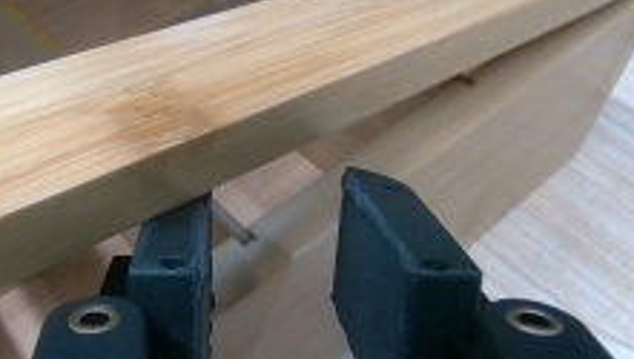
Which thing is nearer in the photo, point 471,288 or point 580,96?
point 471,288

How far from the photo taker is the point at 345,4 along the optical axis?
0.381 ft

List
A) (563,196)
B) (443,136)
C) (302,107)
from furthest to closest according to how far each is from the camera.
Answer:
1. (563,196)
2. (443,136)
3. (302,107)

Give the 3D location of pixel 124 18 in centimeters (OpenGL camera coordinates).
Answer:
(-7.6, 6.4, -23.9)

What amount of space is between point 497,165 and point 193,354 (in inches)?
5.13

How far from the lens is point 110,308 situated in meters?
0.066

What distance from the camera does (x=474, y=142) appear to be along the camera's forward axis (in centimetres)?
15.2

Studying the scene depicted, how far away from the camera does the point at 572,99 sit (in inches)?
7.76

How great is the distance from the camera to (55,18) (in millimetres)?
216

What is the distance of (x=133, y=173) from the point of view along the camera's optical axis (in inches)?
2.98

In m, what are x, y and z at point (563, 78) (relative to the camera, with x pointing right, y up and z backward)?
(0.064, 0.027, -0.179)

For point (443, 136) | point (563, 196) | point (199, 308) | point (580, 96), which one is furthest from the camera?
point (563, 196)

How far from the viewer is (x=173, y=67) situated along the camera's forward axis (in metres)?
0.089

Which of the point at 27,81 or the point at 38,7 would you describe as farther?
the point at 38,7

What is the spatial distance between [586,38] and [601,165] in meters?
0.081

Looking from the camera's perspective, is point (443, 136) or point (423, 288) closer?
point (423, 288)

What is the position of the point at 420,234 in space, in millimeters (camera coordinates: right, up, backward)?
(13, -7, -82)

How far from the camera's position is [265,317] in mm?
109

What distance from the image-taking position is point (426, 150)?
0.438 feet

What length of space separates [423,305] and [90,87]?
5.2 centimetres

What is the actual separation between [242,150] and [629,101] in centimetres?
22.5
